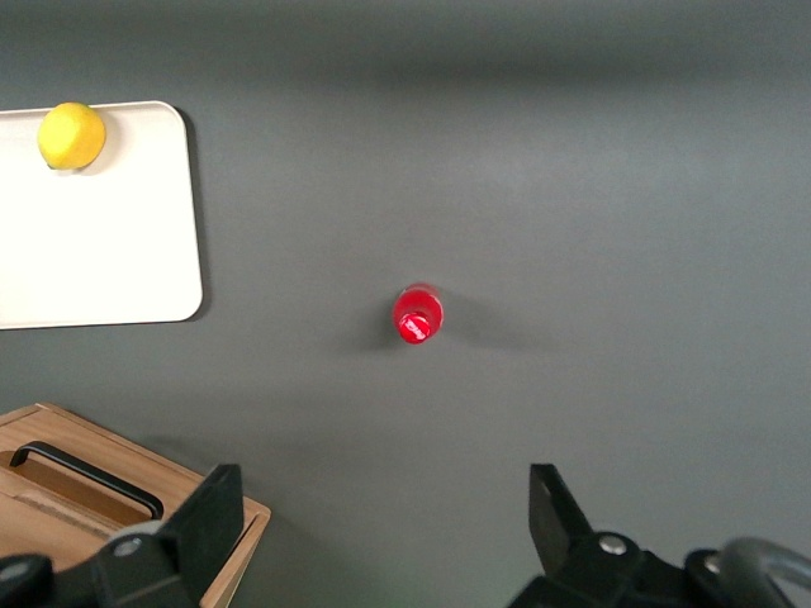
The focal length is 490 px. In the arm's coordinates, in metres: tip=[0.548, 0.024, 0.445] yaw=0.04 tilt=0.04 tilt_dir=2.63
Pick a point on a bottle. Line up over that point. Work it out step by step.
Bottle: at (418, 307)
Going straight down, the gripper lands at: (413, 326)
Offset right in the image ≈ 0.005 m
Offset up in the image ≈ 0.014 m
Image right, in the arm's axes = (cos(yaw), sin(yaw)) = (cos(0.04), sin(0.04)) = (0.999, 0.040)
Image up, in the arm's axes = (-sin(yaw), cos(yaw)) = (-0.040, 0.999)
Move = offset right × image right + offset up × image up = 0.005 × (0.999, 0.040) + 0.014 × (-0.040, 0.999) = (0.004, 0.014) m
Target = tip + move = (0.548, 0.024) + (0.004, 0.014) = (0.552, 0.038) m
Distance to move = √(0.004² + 0.014²) = 0.015 m
Lined up to begin with (within 0.02 m)? 0.015 < 0.02, so yes
